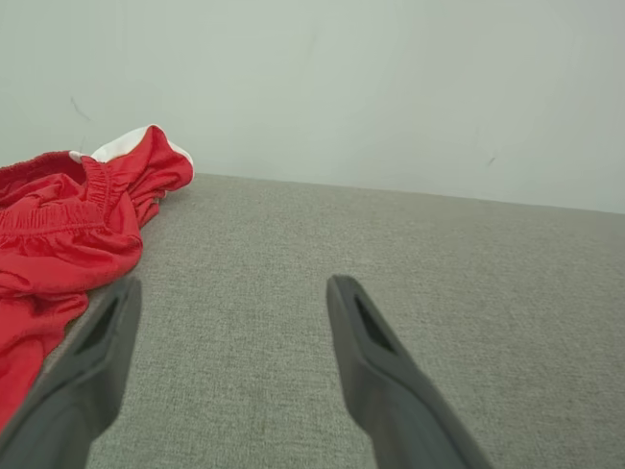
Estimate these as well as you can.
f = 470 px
Q: depth from camera for the point at (541, 64)
I need it in cm. No need to be exact. Answer in JSON.
A: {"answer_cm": 61}
Q: distance camera the point at (149, 212)
I need it in cm. No need to be exact. Answer in JSON.
A: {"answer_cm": 35}
Q: Which has the lower depth value, the point at (238, 455) or the point at (408, 434)? Answer in JSON.
A: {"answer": "point at (408, 434)"}
Q: Which lies at the greater depth: the point at (401, 286) or the point at (420, 61)? Answer in JSON.
A: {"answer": "point at (420, 61)"}
Q: Camera-to-point at (572, 57) range (cm)? No need to be exact. Answer in JSON.
A: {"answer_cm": 61}
Q: Length of the straight line joining the point at (420, 61) and the point at (572, 57) (cm)? No need to be exact. Answer in JSON.
A: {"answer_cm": 18}
